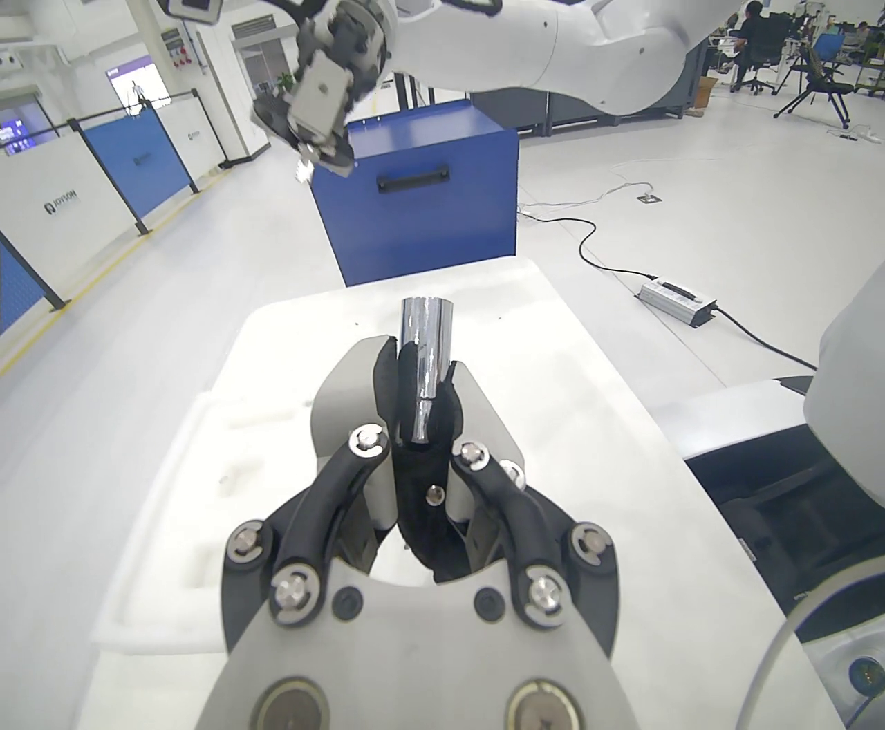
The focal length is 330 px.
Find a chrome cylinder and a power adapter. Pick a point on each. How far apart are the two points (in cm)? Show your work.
Chrome cylinder: pixel (425, 325), depth ≈ 11.6 cm
Power adapter: pixel (693, 307), depth ≈ 125.5 cm
Offset in the image plane ≈ 108.4 cm
Depth offset = 125.5 − 11.6 = 113.9 cm
Distance = √(offset in the image plane² + depth offset²) = √(108.4² + 113.9²) = 157.2 cm
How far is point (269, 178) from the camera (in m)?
4.24
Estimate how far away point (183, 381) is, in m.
1.54
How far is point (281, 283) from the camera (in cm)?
207.4
